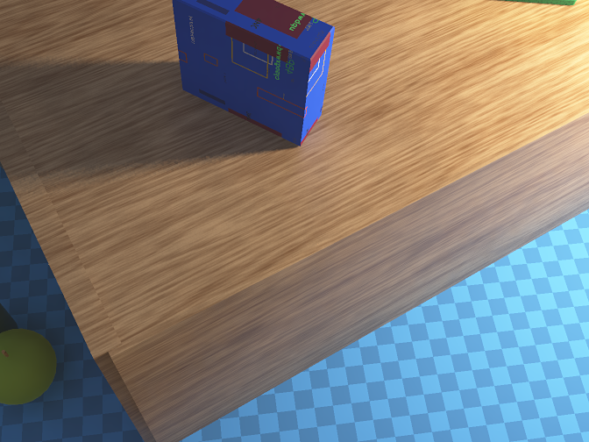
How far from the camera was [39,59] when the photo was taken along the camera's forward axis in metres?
0.44

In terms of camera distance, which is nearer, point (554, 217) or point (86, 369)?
point (86, 369)

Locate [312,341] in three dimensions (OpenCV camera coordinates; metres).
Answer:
(0.014, 0.092, 0.537)

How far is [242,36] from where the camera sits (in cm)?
36.1

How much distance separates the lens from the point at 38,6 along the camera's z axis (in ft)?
1.50

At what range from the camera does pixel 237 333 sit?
425 millimetres

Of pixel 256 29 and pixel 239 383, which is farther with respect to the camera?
pixel 239 383

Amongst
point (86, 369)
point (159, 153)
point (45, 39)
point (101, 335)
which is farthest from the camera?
point (86, 369)

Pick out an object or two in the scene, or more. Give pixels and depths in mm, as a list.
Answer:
- box (255, 61): 373 mm

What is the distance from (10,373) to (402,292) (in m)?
0.31

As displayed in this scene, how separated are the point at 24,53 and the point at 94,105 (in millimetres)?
61

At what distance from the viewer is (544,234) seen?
0.68 m

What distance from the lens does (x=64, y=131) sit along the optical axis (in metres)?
0.41

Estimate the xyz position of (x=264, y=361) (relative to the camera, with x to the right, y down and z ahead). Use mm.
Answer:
(-22, 102, 509)

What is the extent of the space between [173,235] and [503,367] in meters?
0.36

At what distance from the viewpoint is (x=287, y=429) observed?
22.73 inches

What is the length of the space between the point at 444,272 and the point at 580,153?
145mm

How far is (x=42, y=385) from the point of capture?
549 mm
